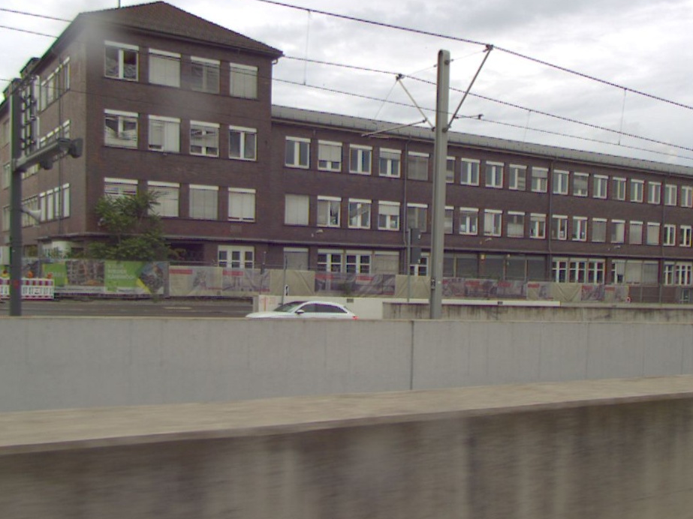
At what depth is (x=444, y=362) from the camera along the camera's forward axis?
47.8 feet

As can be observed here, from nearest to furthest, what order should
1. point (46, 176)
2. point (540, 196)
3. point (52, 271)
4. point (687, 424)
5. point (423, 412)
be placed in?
point (687, 424) < point (423, 412) < point (52, 271) < point (46, 176) < point (540, 196)

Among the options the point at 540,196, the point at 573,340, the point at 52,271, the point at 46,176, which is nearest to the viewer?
the point at 573,340

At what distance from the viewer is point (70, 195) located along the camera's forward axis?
44.6m

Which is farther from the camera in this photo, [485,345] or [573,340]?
[573,340]

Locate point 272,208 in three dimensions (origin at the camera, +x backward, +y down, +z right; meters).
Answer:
(-50.52, -3.32, -5.11)

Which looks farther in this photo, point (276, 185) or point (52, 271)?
point (276, 185)

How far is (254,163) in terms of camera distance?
160 feet

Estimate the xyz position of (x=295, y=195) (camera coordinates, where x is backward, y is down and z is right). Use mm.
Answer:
(-51662, -4260, -3620)

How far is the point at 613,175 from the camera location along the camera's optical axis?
71115 mm

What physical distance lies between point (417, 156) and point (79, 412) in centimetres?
4876

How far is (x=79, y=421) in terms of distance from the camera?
1061 cm

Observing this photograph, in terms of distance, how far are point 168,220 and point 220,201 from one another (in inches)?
147

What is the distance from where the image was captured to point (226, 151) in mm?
47642

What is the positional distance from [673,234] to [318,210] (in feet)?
138

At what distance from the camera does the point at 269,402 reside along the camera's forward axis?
12402 millimetres

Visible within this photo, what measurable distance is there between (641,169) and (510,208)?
17930 millimetres

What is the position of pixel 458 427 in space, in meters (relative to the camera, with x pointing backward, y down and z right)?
(-14.72, 3.23, 2.23)

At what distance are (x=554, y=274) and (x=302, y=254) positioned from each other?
2610 cm

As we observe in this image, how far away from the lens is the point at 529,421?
52.0ft

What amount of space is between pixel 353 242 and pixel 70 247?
64.6ft

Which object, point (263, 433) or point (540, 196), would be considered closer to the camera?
point (263, 433)

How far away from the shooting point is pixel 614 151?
79456mm
